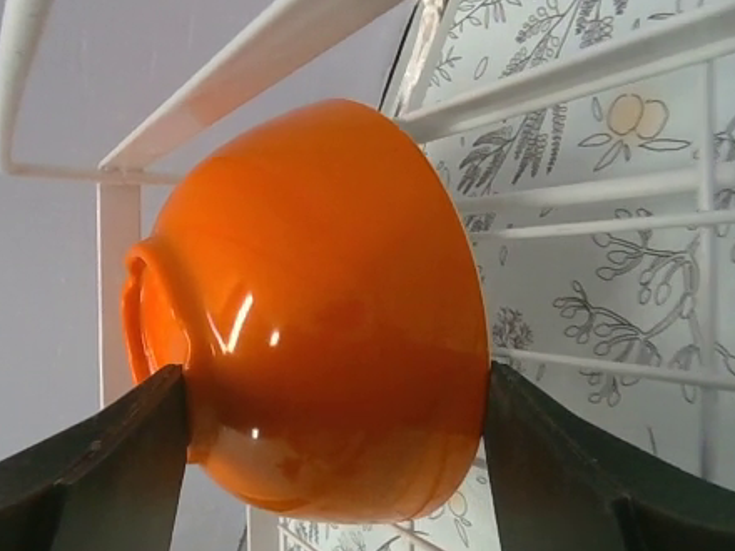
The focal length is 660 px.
- How do the point at (658, 478) and the point at (390, 249) compare, which is closer to the camera?
- The point at (658, 478).
- distance from camera to the point at (9, 396)? Measure in centimeters. Roughly is fine. Spell it out.
- Twenty-nine centimetres.
- Range to the point at (167, 434)? Measure in centimeters. Roughly is fine. Spell it out.
- Twelve centimetres.
- Is the point at (221, 515) nearer the camera than the point at (540, 346) is? Yes or no?
- No.
